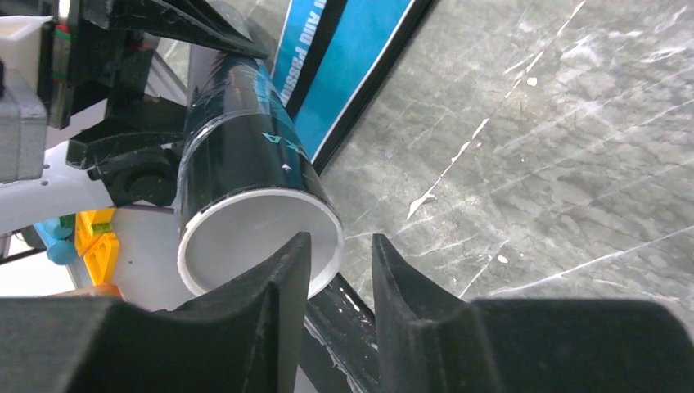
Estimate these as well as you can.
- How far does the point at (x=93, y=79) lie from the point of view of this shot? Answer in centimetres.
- about 21.3 cm
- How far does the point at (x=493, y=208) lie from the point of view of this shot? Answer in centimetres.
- about 29.4 cm
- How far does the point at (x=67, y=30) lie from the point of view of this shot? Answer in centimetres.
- about 18.1 cm
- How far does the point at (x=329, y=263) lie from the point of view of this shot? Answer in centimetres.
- about 16.1 cm
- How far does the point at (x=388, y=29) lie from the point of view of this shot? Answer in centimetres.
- about 32.9 cm
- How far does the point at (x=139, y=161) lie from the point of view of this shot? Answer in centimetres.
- about 36.0 cm
